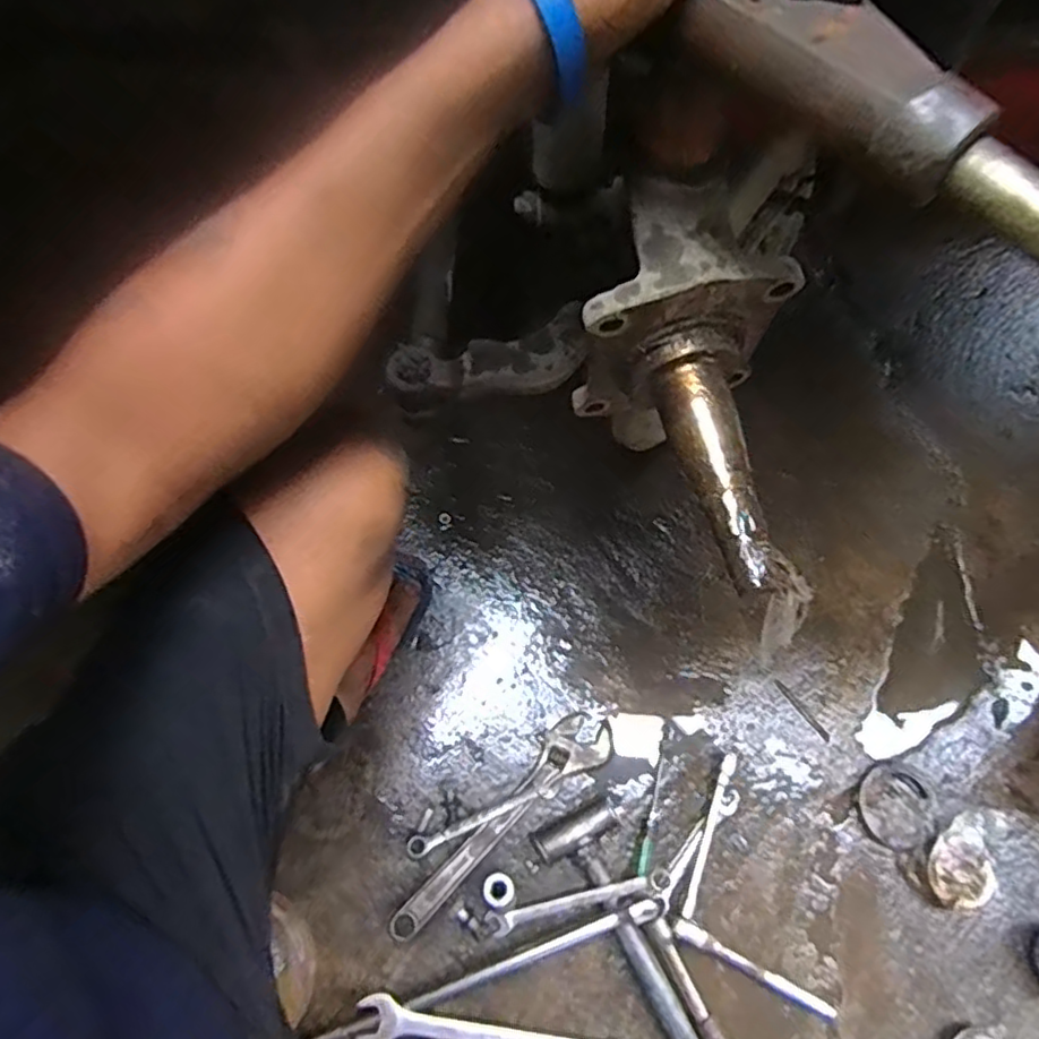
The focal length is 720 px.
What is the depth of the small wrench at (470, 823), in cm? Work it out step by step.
Edge pixels: (406, 852), (552, 785)
Actual size across the line of sight: about 17.3 cm
Size in pixels = sqrt((552 - 406)^2 + (852 - 785)^2) = 161 px
Depth = focal length * actual size / size in pixels = 720 * 17.3 / 161 = 77.4 cm
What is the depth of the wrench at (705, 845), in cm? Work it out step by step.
Edge pixels: (735, 754), (691, 920)
Actual size across the line of sight: about 18.6 cm
Size in pixels = sqrt((735 - 691)^2 + (920 - 754)^2) = 172 px
Depth = focal length * actual size / size in pixels = 720 * 18.6 / 172 = 77.9 cm
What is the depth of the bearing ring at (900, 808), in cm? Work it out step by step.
Edge pixels: (895, 764), (895, 852)
Actual size across the line of sight: about 9.8 cm
Size in pixels = 852 - 764 = 88 px
Depth = focal length * actual size / size in pixels = 720 * 9.8 / 88 = 80.2 cm
